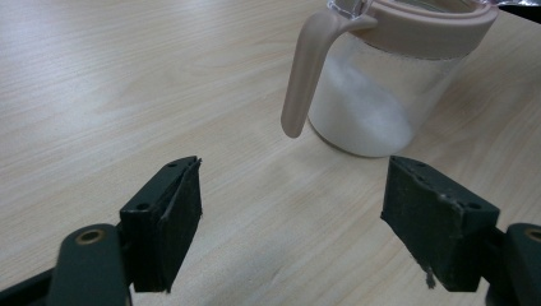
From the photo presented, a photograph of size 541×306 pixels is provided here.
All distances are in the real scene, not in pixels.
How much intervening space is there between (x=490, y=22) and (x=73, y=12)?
0.353 m

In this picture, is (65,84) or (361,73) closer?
(361,73)

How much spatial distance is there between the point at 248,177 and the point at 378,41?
0.102m

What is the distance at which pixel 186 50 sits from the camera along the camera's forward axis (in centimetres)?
25.7

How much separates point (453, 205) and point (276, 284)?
9.1 centimetres

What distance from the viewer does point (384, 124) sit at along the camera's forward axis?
16.9 cm

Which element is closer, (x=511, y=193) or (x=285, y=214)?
(x=285, y=214)

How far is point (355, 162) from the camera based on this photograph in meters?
0.186

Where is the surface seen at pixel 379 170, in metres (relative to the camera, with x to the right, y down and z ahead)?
(0.072, 0.011, 0.184)

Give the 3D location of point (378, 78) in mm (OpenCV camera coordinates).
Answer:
(57, -40, 146)

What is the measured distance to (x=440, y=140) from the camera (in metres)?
0.207

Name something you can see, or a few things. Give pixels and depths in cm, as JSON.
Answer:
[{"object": "jar", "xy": [384, 83], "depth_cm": 14.7}]

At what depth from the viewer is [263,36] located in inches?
11.32

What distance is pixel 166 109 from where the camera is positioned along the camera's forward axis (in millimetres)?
202

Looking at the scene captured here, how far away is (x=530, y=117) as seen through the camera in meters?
0.236

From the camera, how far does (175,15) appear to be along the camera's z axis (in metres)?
0.300

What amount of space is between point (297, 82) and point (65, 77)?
0.192 metres
